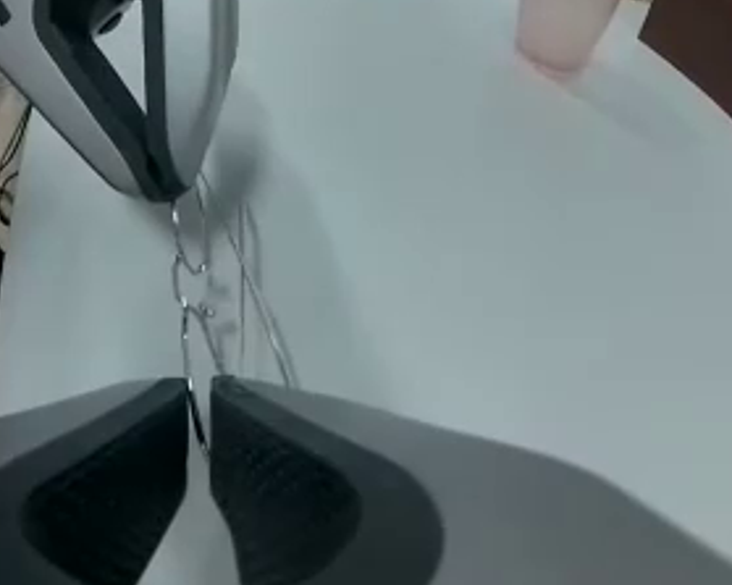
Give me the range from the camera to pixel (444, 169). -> 22.6 cm
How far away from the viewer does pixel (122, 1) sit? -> 11.7 cm
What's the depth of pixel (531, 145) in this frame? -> 24.5 cm
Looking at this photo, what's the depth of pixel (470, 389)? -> 17.1 cm
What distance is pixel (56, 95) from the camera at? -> 9.3 cm
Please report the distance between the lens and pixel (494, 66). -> 28.6 cm
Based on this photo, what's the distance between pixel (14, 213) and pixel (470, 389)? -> 25.0 cm
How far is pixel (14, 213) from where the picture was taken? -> 16.4 cm
